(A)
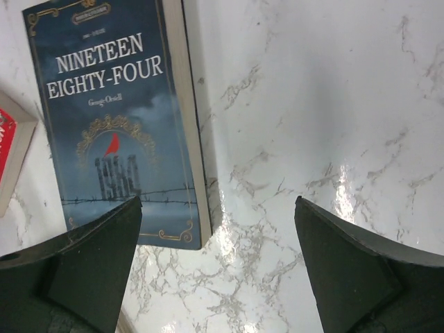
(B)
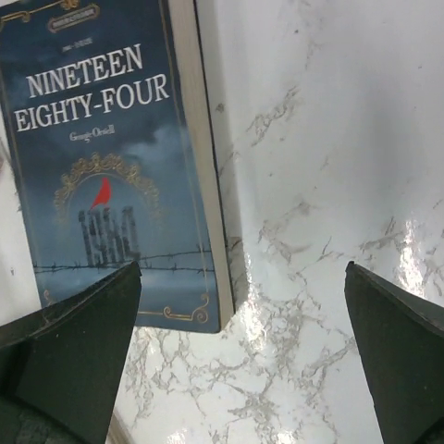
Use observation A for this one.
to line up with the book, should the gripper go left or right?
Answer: left
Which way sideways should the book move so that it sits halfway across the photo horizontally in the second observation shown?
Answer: right
